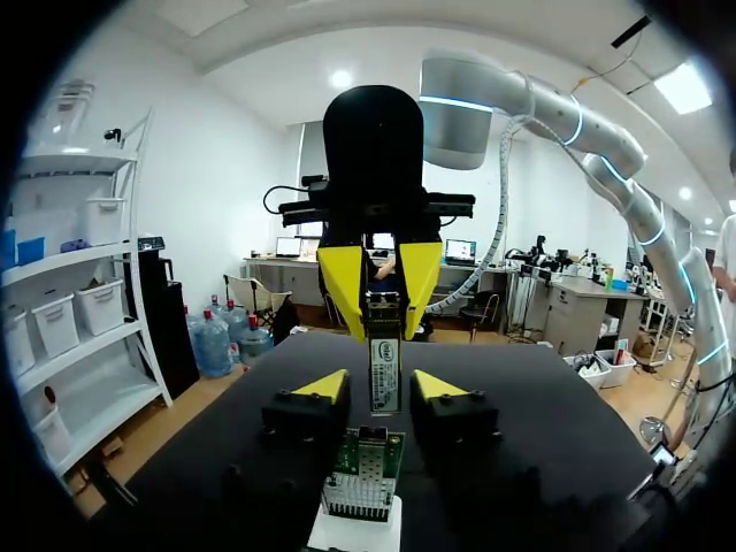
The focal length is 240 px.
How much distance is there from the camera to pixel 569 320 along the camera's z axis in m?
1.397

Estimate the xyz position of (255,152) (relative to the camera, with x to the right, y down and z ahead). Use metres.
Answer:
(-1.442, -1.504, 2.265)

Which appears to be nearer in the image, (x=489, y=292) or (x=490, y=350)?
(x=490, y=350)

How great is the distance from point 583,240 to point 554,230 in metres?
0.533

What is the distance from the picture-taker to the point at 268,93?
178.2 cm

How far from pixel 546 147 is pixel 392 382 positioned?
142.76 inches

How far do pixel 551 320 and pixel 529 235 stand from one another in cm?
137.0

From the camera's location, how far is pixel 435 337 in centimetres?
243.5

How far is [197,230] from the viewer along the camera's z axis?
1638mm

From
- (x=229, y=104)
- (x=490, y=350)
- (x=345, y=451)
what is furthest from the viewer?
(x=229, y=104)

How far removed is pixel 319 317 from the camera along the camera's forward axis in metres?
2.875

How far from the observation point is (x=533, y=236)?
8.408 ft

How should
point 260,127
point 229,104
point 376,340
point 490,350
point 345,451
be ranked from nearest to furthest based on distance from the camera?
1. point 376,340
2. point 345,451
3. point 490,350
4. point 229,104
5. point 260,127

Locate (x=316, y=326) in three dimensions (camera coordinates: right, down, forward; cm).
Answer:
(-70.7, 50.5, 263.7)

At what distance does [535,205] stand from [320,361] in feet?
10.283

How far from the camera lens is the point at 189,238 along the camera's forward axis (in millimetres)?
1552

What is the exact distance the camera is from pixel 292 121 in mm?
2576

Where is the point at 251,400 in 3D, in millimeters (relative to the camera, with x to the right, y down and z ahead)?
(-204, 191, 312)

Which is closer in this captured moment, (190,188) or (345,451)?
(345,451)

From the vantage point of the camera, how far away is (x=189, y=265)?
157.6cm

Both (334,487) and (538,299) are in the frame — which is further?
(538,299)

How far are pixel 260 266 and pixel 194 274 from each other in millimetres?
1095

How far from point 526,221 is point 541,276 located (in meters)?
1.094
